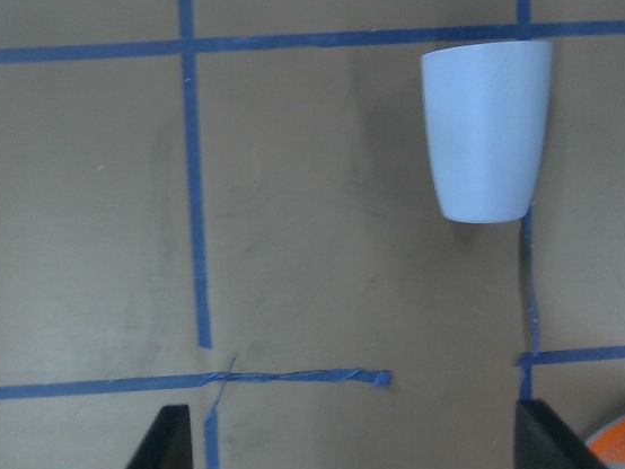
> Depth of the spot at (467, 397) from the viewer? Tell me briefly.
39.6 cm from the camera.
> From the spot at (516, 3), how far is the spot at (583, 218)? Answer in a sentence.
It comes to 16.1 cm.
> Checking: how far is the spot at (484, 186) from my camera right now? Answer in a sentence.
The spot at (484, 186) sits about 32.5 cm away.
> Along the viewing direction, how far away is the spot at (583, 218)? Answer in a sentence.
The depth is 38.3 cm.
